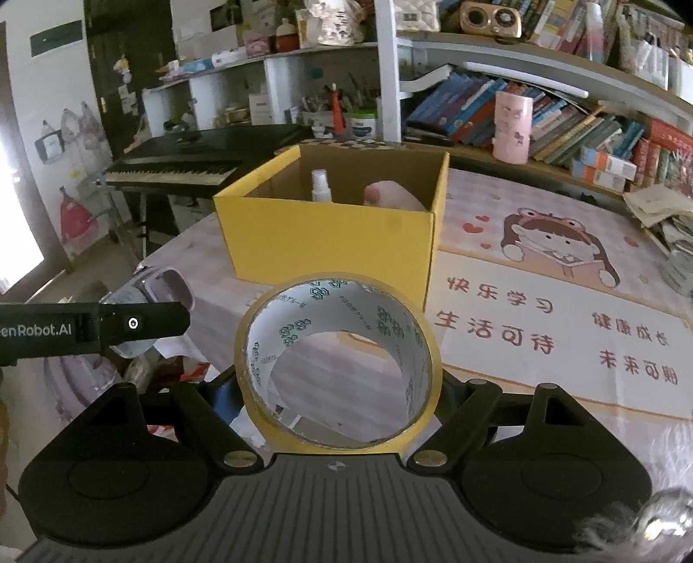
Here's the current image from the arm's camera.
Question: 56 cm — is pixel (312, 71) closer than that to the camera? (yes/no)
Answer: No.

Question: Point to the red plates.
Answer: No red plates in view, so I can't say.

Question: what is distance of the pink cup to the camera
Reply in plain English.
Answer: Roughly 56.5 cm from the viewpoint.

